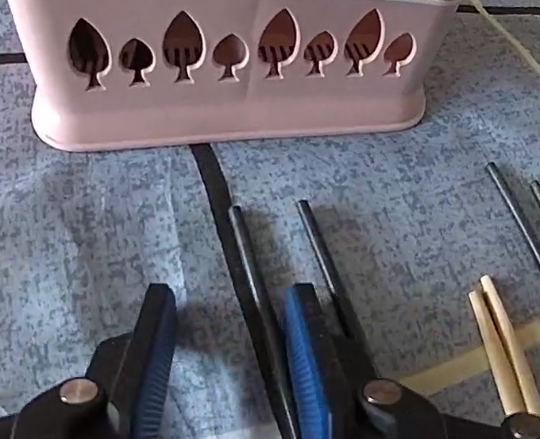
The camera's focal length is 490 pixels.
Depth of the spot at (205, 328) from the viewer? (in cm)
Somewhere near 12.3cm.
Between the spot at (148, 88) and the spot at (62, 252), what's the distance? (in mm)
About 55mm, straight-line.
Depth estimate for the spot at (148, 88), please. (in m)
Somewhere near 0.141m.
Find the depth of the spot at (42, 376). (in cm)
I'd say 10.9cm.
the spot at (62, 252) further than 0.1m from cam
yes
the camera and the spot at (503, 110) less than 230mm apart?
yes
